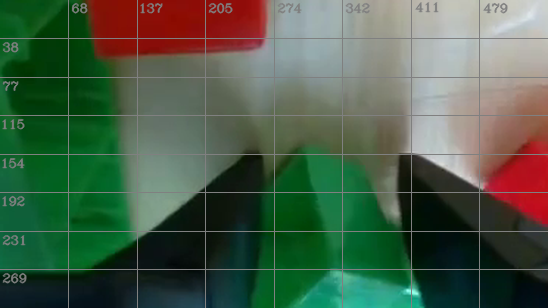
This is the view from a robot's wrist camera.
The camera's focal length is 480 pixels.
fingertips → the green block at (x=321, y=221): 0.02 m.
